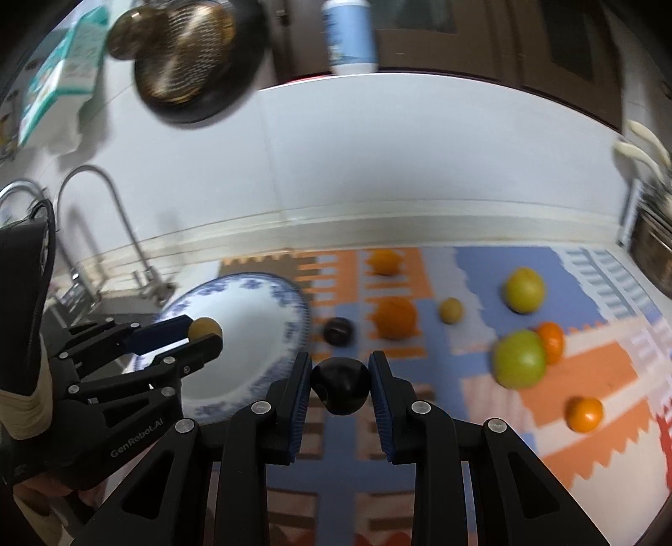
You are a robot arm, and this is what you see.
please estimate depth for the dark fruit at 337,331
Use cm.
Answer: 22.6 cm
What's the depth of the small yellow fruit at 450,309 in this frame? Use cm.
Answer: 23.1 cm
Using depth, how far is the green fruit at 518,358 from the plate at 268,303? Use cm.
Answer: 25.4 cm
how far away is the small black fruit at 340,384 from the camera in this shot
Use cm.
Answer: 10.4 cm
The green fruit at 518,358 — depth? Use cm.
Answer: 15.4 cm
Of the tap at 132,237 and the yellow-green fruit at 525,289, which has the smaller depth?
Answer: The yellow-green fruit
What's the distance from my viewpoint to the plate at 268,303? Use cm.
Answer: 28.6 cm
